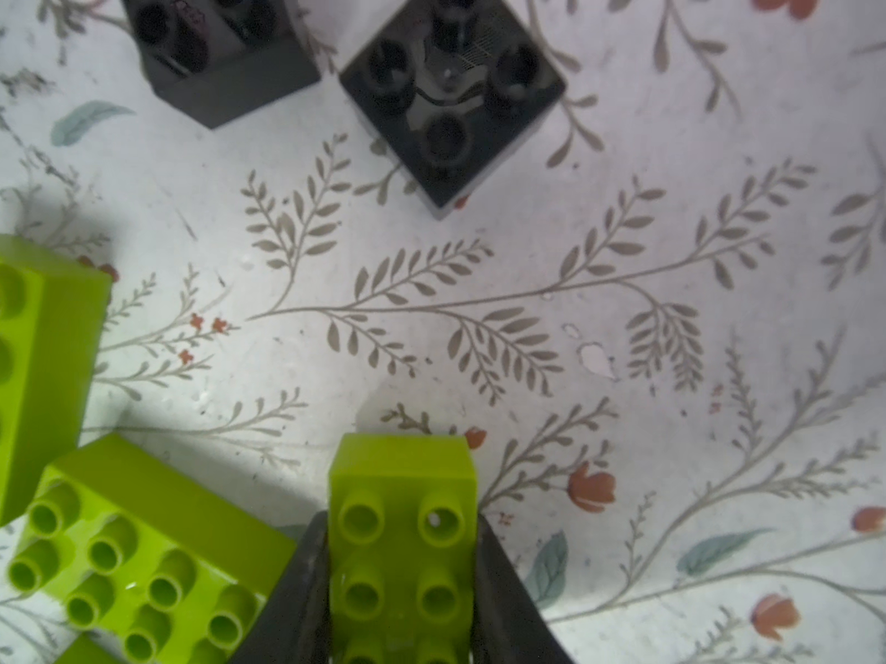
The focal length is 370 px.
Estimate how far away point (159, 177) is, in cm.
9.9
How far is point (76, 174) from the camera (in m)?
0.10
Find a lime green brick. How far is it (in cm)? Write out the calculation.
Pixel: (402, 517)
Endpoints: (330, 549), (474, 549)
Span in the image = 474 - 330 = 144 px
Physical span ≈ 3.1 cm
Depth = focal length * physical span / span in the image = 370 * 3.1 / 144 = 8.0 cm
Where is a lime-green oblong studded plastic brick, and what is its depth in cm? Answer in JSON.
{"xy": [169, 565], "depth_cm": 8.9}
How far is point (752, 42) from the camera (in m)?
0.09
